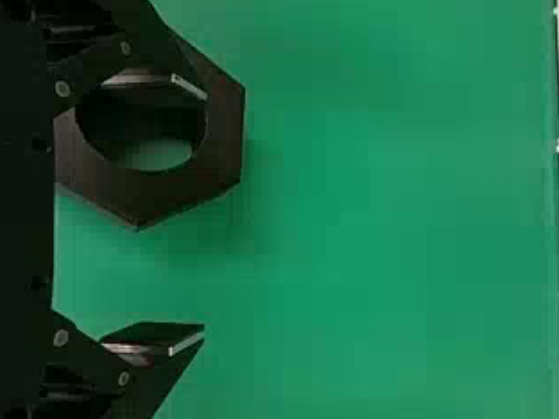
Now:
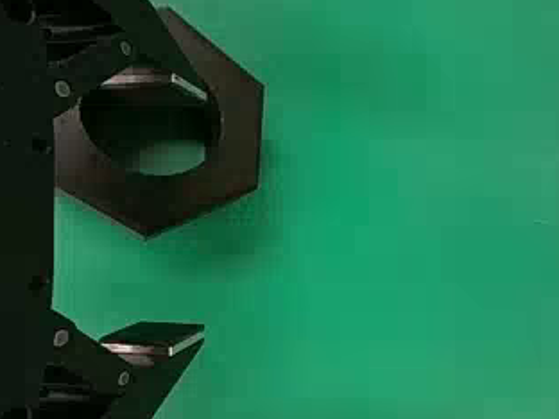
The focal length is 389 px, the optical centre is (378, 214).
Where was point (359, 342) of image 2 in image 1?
[339, 328]
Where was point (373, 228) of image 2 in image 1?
[353, 220]
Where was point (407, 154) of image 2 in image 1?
[385, 151]
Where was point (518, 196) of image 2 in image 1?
[492, 190]
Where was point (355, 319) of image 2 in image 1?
[336, 306]
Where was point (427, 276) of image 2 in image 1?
[404, 266]
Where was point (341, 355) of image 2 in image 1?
[322, 340]
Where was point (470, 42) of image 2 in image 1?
[446, 43]
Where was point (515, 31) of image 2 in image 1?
[489, 33]
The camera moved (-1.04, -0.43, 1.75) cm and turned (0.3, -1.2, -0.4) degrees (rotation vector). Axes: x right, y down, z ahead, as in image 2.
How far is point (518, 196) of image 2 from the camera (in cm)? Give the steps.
Match in image 1: (492, 190)
Lens distortion: small
Without the rotation = (492, 190) rotated by (-0.3, 1.2, 0.4) degrees = (501, 193)
Parallax in x = 501 − 518 = -17 px
Pixels from centre = 501 − 378 = 123 px
Depth = (focal length × move right − pixels from centre × move ahead) ÷ parallax = (389 × (-1.04) − 123 × 1.75) ÷ (-17) = (-404.56 − 215.25) ÷ (-17) = -619.81 ÷ (-17) = 36.5 cm
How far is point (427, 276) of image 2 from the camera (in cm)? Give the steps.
Match in image 1: (404, 266)
Lens distortion: small
Without the rotation = (404, 266) rotated by (-0.3, 1.2, 0.4) degrees = (412, 268)
Parallax in x = 412 − 427 = -15 px
Pixels from centre = 412 − 378 = 34 px
Depth = (focal length × move right − pixels from centre × move ahead) ÷ parallax = (389 × (-1.04) − 34 × 1.75) ÷ (-15) = (-404.56 − 59.5) ÷ (-15) = -464.06 ÷ (-15) = 30.9 cm
